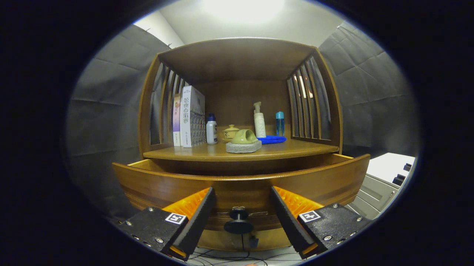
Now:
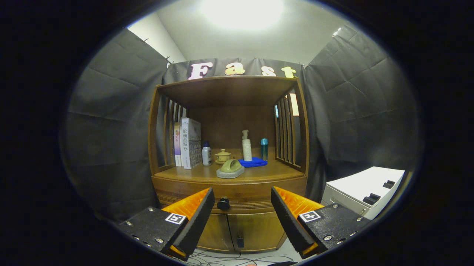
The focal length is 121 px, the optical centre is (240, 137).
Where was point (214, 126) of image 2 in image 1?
[220, 101]
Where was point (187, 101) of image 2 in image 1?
[191, 71]
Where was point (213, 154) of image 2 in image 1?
[219, 131]
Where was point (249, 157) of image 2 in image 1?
[263, 134]
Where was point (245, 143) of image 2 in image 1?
[257, 117]
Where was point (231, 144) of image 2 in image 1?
[239, 122]
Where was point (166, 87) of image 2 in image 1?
[167, 52]
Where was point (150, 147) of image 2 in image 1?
[141, 117]
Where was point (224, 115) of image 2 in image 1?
[231, 89]
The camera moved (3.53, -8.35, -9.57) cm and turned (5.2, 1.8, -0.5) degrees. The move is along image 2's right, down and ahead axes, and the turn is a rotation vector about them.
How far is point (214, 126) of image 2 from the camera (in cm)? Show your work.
In image 1: (220, 101)
Lens distortion: too large to triangulate
Depth by eye ≈ 69.8 cm
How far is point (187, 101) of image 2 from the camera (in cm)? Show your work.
In image 1: (191, 71)
Lens distortion: too large to triangulate
Depth by eye ≈ 54.7 cm
